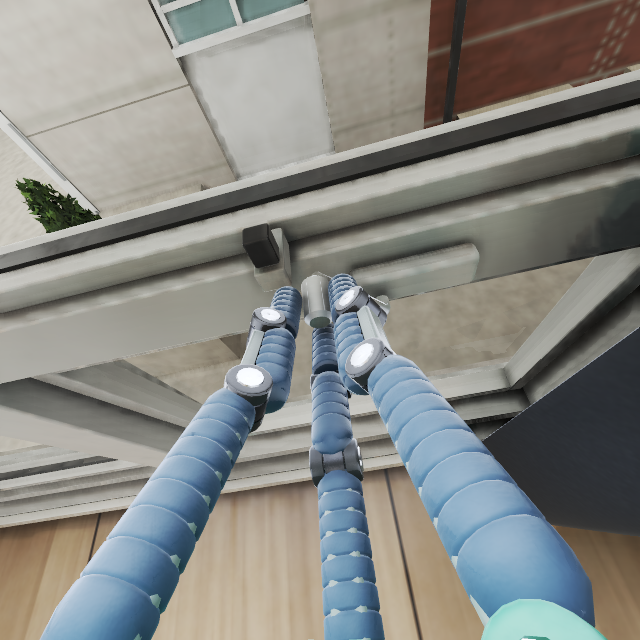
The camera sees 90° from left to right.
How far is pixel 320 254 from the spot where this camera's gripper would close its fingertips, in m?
0.064

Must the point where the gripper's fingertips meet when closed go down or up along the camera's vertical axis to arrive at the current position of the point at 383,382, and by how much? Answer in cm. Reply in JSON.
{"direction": "down", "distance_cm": 1.8}

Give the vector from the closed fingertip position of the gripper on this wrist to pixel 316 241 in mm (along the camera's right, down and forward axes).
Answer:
(-2, -53, 53)

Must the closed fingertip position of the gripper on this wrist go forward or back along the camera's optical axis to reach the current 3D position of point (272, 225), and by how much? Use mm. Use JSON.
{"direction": "forward", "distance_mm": 43}

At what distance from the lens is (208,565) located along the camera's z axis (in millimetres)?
715

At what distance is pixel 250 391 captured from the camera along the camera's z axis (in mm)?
94

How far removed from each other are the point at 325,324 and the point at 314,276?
0.027 metres

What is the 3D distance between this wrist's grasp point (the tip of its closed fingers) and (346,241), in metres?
0.072

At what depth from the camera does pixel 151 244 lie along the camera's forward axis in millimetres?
222

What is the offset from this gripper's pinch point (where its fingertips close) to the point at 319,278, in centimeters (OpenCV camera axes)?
(0.0, -2.1, 0.7)

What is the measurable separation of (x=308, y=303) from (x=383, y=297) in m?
0.074

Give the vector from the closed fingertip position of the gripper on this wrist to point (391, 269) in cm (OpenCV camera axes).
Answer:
(5.0, -3.3, 5.1)

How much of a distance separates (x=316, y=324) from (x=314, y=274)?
33mm

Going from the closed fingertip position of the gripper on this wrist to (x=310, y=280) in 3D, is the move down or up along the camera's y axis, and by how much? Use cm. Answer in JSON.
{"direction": "up", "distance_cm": 2.0}

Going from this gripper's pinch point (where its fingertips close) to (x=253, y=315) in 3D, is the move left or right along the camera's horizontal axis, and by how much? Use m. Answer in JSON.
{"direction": "left", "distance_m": 0.027}

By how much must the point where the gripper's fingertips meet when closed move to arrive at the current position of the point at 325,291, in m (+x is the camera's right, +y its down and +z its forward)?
(0.004, -0.014, 0.004)

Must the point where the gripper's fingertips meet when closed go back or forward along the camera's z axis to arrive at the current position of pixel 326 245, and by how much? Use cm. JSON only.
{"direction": "forward", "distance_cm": 4.9}

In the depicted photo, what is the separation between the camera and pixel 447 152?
0.664 feet

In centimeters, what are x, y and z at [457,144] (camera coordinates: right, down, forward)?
(8.7, -11.1, 20.1)

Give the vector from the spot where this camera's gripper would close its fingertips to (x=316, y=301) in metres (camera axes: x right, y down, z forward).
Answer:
(-0.001, -0.008, -0.002)
